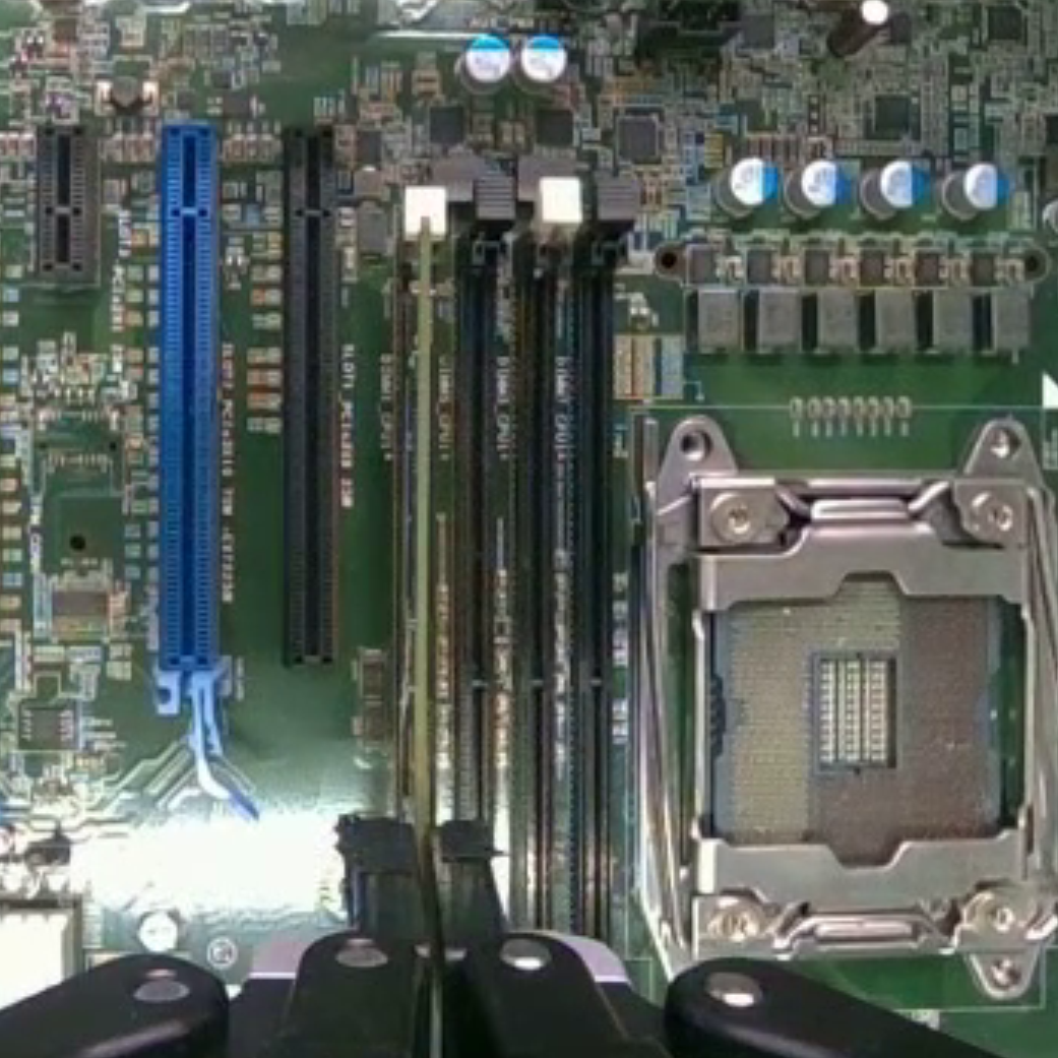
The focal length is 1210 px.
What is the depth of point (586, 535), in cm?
20.7
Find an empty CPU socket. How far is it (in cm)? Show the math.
Position in the image: (864, 687)
Endpoints: (865, 951), (869, 472)
Apparent size = sqrt((869 - 865)^2 + (951 - 472)^2) = 479 px
Physical size: about 8.3 cm
Distance from the camera = focal length * physical size / apparent size = 1210 * 8.3 / 479 = 21.0 cm
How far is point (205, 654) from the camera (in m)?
0.200
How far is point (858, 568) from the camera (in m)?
0.205
